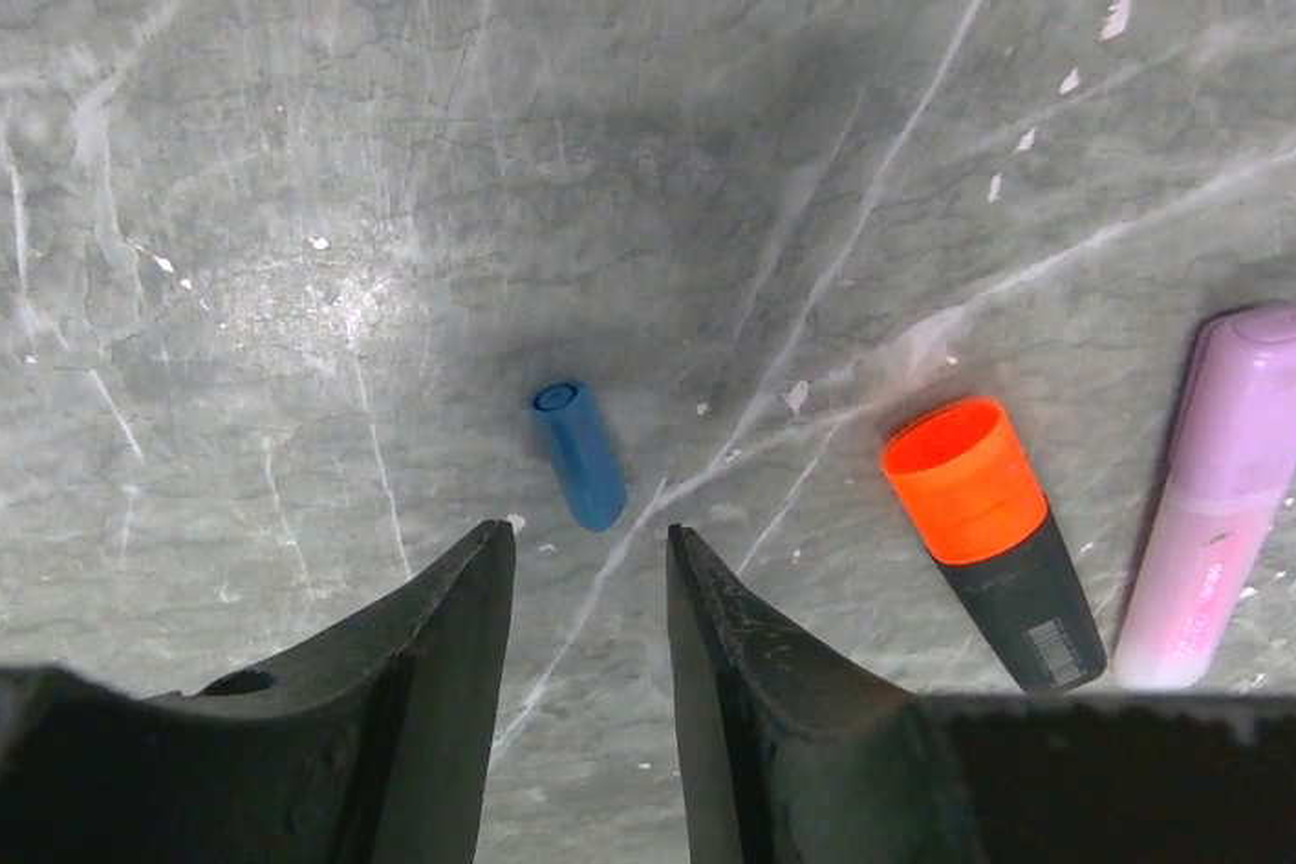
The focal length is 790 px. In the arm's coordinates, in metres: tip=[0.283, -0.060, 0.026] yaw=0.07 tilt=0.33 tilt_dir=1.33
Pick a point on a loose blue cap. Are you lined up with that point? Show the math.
Loose blue cap: pixel (581, 454)
Going straight down, the gripper lands at: (585, 492)
Error right in the image: about 0.000 m
Error up in the image: about 0.009 m
Image right, in the arm's axes = (cos(yaw), sin(yaw)) = (cos(0.07), sin(0.07)) = (0.998, 0.070)
Image up, in the arm's axes = (-sin(yaw), cos(yaw)) = (-0.070, 0.998)
Move = error right * image right + error up * image up = 0.000 * (0.998, 0.070) + 0.009 * (-0.070, 0.998) = (-0.001, 0.009) m
Target = tip + move = (0.283, -0.060) + (-0.001, 0.009) = (0.282, -0.051) m
Length of the move = sqrt((-0.001)^2 + 0.009^2) = 0.009 m
Lined up (within 0.02 m)? 0.009 < 0.02, so yes
